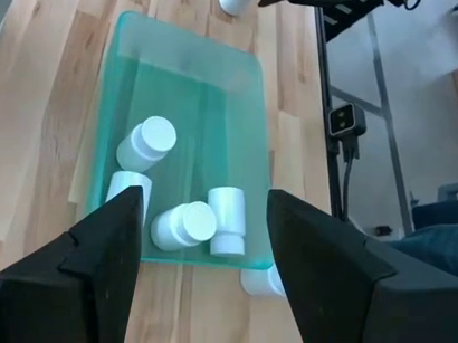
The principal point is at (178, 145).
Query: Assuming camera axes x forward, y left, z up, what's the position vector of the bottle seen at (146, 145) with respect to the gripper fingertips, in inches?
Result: (8.8, 1.5, 0.7)
